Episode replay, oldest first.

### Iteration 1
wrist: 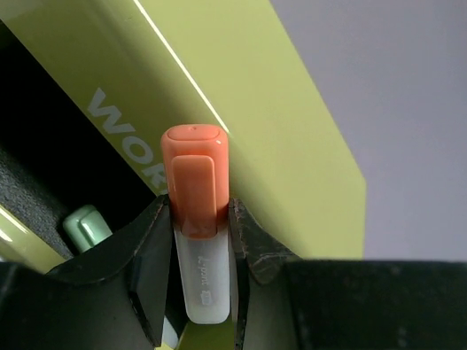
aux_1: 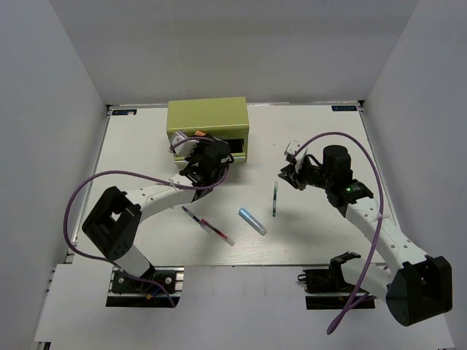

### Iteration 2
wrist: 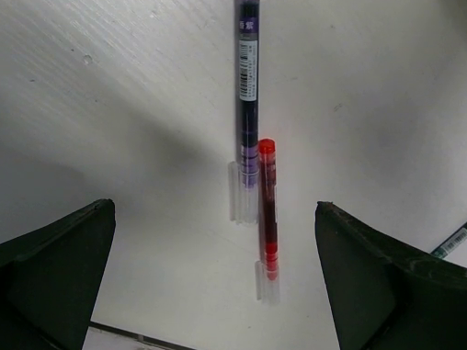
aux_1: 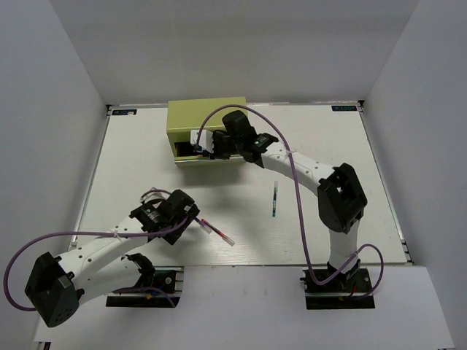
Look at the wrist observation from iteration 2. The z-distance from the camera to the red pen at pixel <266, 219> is 23.4 centimeters.
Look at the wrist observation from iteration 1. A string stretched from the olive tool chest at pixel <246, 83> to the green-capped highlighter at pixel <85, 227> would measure 12.7 centimeters.
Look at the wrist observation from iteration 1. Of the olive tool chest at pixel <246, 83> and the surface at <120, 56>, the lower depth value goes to the surface at <120, 56>.
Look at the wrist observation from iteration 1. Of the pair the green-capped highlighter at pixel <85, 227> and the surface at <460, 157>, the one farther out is the surface at <460, 157>.
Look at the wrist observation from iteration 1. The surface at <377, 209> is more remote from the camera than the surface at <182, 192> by 44.4 centimeters.
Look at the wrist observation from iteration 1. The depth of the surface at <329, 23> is 42.2 centimeters.
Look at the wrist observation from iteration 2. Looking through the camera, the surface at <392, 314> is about 8.1 centimeters away.
